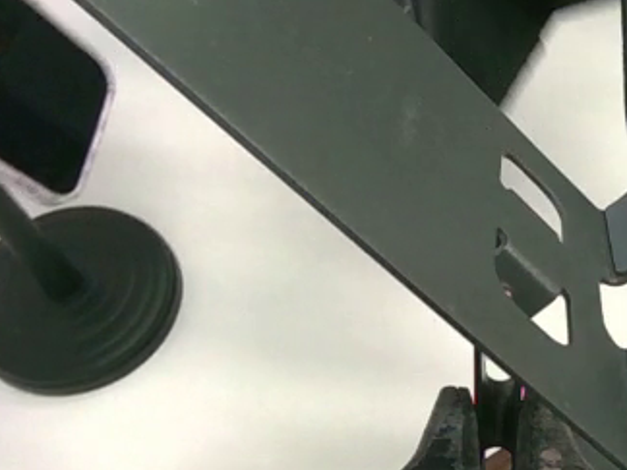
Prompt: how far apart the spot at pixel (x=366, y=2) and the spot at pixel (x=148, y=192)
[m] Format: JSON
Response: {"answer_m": 0.436}

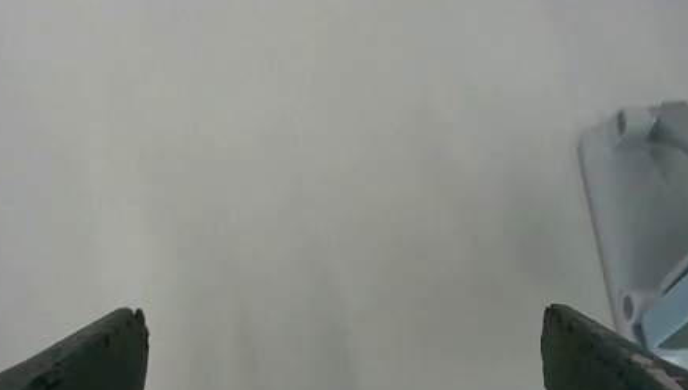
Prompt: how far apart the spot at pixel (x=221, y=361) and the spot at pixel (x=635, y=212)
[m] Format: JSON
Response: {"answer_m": 0.168}

